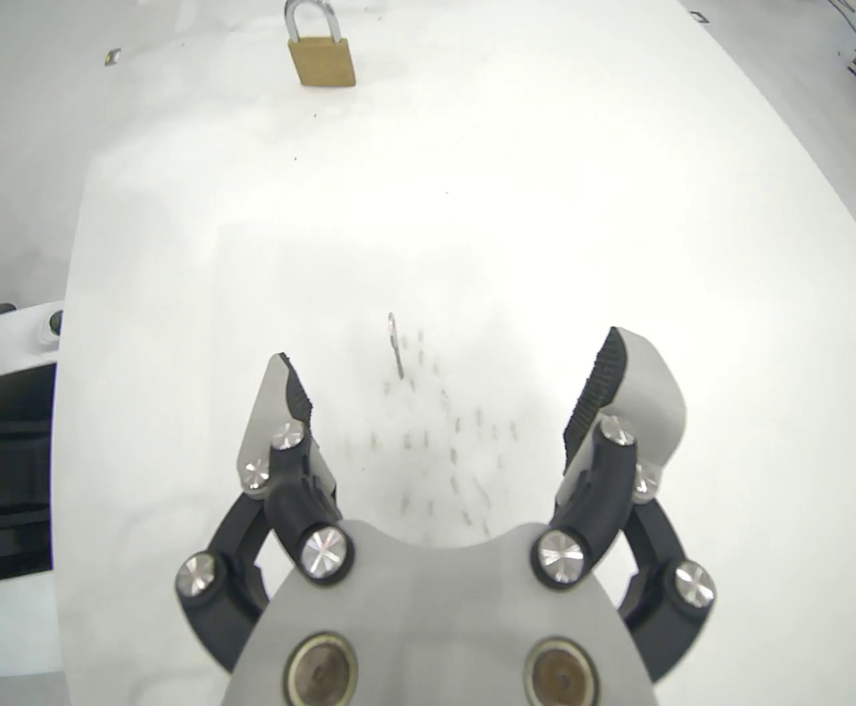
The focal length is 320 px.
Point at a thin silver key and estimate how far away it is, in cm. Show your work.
Pixel: (396, 346)
Edge pixels: (390, 312), (400, 378)
Span in pixels = sqrt((400 - 390)**2 + (378 - 312)**2) = 67 px
Actual span ~ 3.8 cm
Depth = focal length * actual span / span in pixels = 320 * 3.8 / 67 = 18.1 cm
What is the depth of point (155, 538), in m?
0.142
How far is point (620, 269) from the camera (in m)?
0.202
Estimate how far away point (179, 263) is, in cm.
19.6
